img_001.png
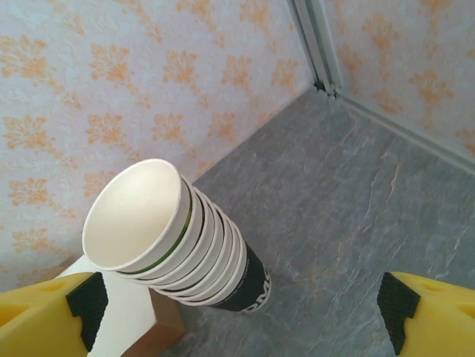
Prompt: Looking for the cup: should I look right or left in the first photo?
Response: left

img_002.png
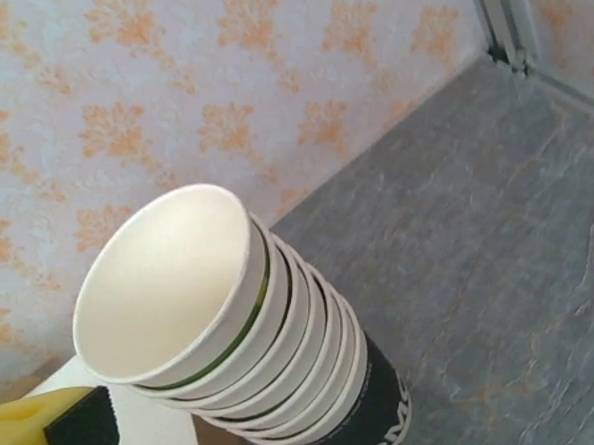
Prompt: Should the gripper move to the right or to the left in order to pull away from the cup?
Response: right

